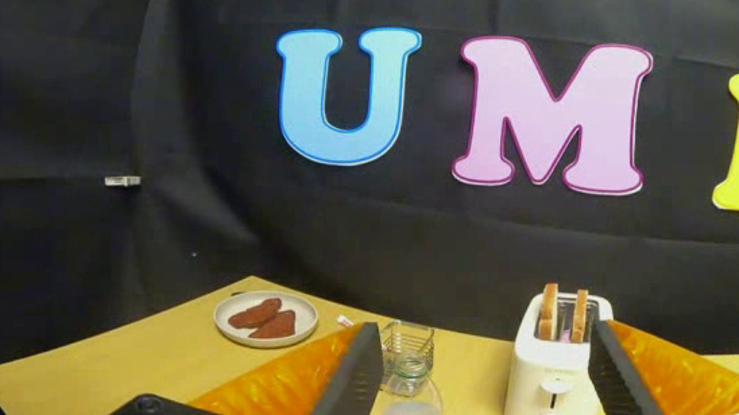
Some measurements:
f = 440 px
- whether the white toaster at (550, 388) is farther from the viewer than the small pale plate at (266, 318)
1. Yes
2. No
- 2
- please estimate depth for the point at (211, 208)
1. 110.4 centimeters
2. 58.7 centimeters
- 1
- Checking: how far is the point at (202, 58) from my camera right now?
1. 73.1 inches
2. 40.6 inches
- 2
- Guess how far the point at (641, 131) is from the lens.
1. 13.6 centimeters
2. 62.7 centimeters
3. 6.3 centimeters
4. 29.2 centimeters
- 2
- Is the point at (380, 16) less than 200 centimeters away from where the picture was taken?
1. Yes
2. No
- 1
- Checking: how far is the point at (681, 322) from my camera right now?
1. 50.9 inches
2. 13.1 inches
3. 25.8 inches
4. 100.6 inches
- 3
